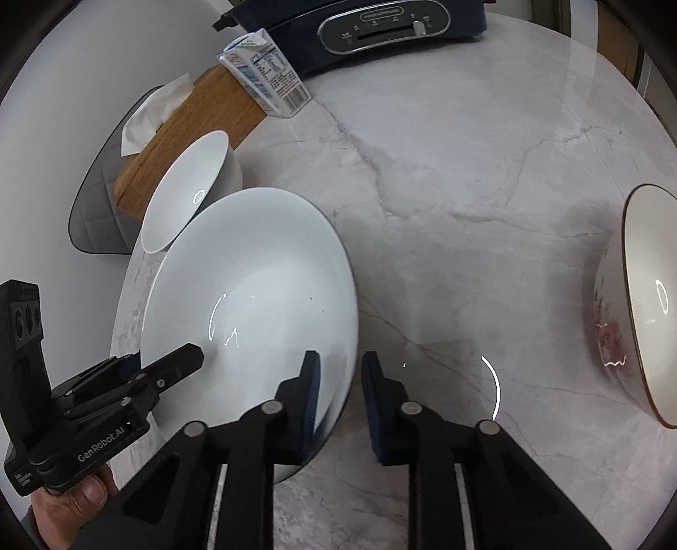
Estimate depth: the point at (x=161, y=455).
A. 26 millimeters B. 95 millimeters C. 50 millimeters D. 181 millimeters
C.
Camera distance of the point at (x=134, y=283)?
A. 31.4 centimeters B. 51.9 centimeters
A.
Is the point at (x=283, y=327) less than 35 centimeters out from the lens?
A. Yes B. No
A.
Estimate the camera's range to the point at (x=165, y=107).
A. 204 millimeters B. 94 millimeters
A.
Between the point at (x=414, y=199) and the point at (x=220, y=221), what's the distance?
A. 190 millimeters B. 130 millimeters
B.
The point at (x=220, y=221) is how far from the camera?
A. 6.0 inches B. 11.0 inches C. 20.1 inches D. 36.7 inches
A.
